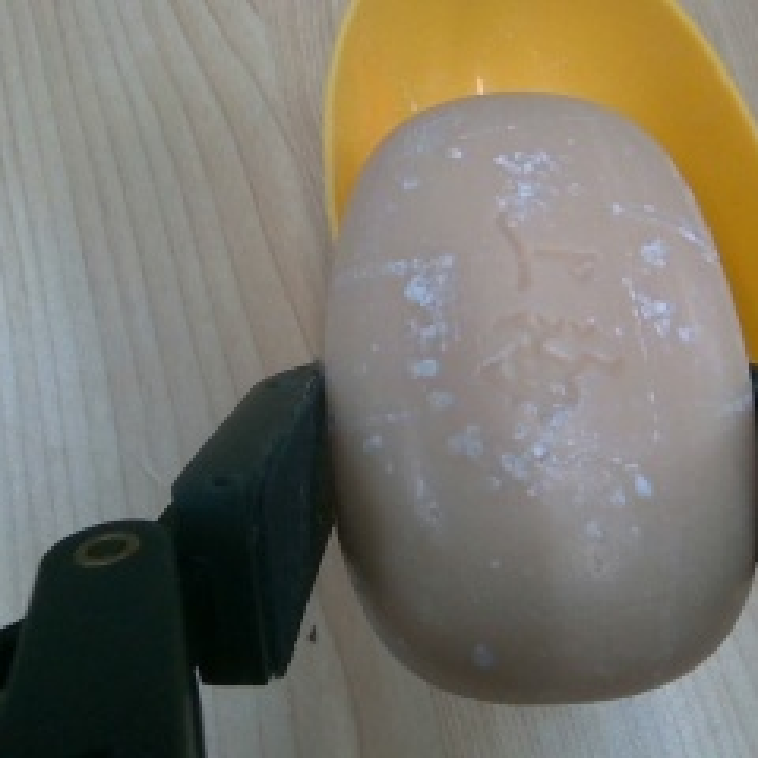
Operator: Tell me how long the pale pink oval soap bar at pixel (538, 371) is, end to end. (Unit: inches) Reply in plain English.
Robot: The real-world length of the pale pink oval soap bar at pixel (538, 371) comes to approximately 2.9 inches.
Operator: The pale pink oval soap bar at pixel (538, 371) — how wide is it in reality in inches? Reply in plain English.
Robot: The estimated width of the pale pink oval soap bar at pixel (538, 371) is 2.0 inches.
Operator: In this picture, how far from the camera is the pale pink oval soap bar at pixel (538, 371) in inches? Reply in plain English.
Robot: Measured from the camera, the pale pink oval soap bar at pixel (538, 371) is 3.0 inches away.
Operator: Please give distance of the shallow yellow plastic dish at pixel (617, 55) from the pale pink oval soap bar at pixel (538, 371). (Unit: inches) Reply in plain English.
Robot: The pale pink oval soap bar at pixel (538, 371) lies at a distance from the shallow yellow plastic dish at pixel (617, 55) of about 3.4 inches.
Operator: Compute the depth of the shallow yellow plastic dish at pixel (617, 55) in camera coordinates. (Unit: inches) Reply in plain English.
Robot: From where the picture was taken, the shallow yellow plastic dish at pixel (617, 55) is about 5.2 inches away.
